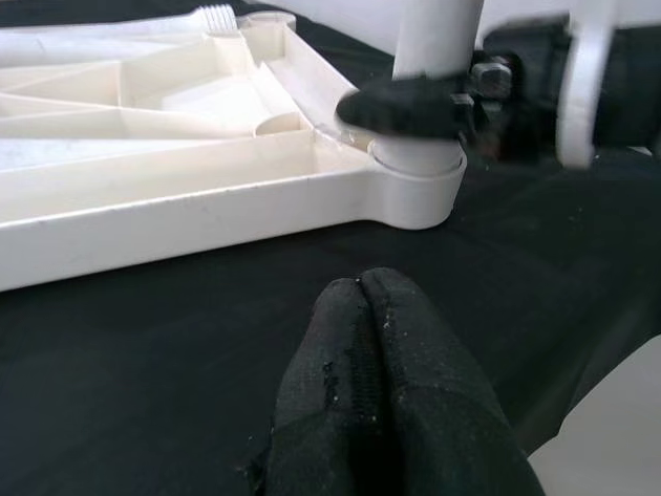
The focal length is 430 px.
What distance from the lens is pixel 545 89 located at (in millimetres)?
144

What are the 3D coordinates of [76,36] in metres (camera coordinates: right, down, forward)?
(-0.179, -0.149, 0.296)

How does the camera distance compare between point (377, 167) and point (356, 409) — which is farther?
point (377, 167)

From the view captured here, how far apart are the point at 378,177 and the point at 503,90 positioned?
0.247 ft

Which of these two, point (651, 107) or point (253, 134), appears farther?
point (253, 134)

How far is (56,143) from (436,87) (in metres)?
0.176

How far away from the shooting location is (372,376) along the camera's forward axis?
0.063 meters

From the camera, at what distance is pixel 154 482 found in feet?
0.418

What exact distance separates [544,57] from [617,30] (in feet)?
0.073

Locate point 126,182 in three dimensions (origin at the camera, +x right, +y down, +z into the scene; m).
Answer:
(-0.096, -0.031, 0.199)

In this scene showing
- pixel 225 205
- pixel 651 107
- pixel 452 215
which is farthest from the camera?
pixel 452 215

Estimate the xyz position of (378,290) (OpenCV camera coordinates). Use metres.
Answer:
(0.009, 0.008, 0.082)

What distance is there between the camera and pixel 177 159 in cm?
20.1

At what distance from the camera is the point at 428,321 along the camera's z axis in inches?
2.81

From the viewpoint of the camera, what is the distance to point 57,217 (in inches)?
6.40

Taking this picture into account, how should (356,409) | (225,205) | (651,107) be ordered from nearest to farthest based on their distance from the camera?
(356,409) → (651,107) → (225,205)

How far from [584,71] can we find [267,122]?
0.149 metres

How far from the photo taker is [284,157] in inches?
8.81

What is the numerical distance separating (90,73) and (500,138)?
0.245 m

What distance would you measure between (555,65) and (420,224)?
0.367 ft

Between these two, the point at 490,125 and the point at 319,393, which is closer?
the point at 319,393

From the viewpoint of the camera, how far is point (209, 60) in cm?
33.7

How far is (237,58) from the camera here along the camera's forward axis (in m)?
0.340
